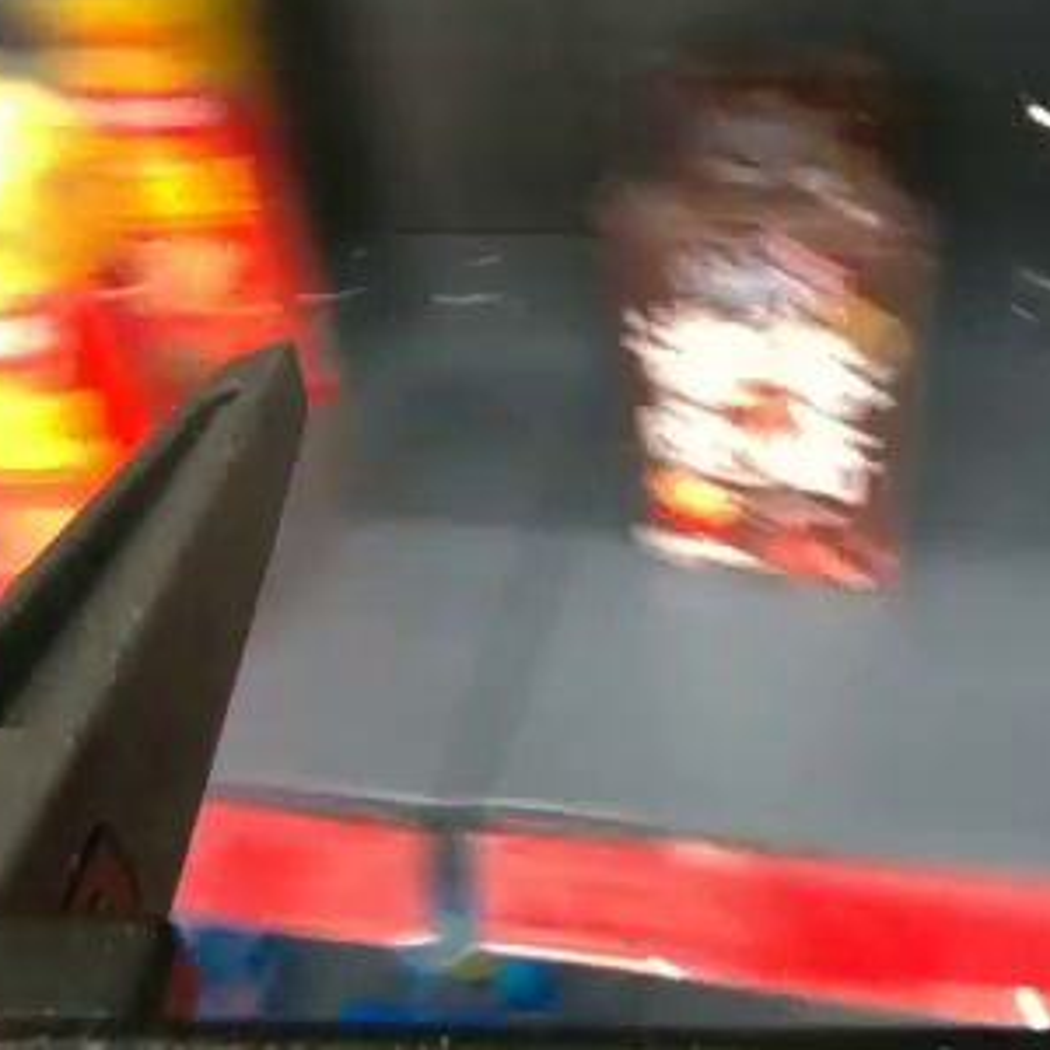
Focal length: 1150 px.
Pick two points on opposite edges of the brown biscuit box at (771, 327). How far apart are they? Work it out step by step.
Real span: about 20.7 cm
Opposite edges: (765, 73), (778, 573)
Apparent span = sqrt((778 - 765)^2 + (573 - 73)^2) = 500 px
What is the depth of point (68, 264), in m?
0.344
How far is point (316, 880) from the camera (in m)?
0.378
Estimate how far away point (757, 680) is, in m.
0.409
